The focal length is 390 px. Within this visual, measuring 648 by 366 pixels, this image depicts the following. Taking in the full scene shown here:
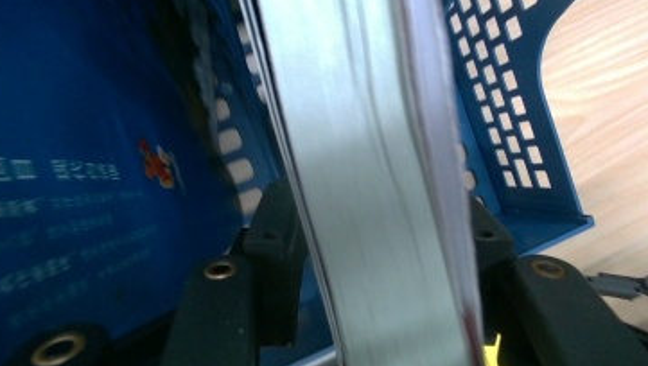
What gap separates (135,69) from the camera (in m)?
0.145

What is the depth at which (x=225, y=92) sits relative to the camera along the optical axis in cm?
28.5

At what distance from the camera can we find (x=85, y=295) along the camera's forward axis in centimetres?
6.8

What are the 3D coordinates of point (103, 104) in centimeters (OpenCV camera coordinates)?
(-5.4, -1.9, 9.5)

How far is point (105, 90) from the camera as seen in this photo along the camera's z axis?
3.82 inches

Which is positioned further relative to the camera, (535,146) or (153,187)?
(535,146)

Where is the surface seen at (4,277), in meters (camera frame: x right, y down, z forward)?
(-0.052, 0.015, 0.064)

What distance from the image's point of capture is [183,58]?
24.4cm

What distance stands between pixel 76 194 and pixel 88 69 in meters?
0.030

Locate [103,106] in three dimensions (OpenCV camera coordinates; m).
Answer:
(-0.054, -0.019, 0.094)

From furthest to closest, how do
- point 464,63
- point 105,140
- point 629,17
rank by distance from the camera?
point 629,17, point 464,63, point 105,140

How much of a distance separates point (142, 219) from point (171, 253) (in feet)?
0.049

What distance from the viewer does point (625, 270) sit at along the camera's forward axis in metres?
0.351

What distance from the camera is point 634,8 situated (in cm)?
34.7

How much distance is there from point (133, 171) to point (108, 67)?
3.3 centimetres

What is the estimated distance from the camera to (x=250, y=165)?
0.290 meters

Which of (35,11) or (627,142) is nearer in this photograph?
(35,11)

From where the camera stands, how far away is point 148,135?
134 mm

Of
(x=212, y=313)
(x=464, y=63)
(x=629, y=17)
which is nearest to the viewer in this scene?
(x=212, y=313)

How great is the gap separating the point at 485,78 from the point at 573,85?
0.393 ft

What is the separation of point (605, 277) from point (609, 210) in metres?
0.104

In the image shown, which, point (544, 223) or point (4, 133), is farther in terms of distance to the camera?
point (544, 223)

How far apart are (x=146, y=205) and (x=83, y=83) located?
49 millimetres
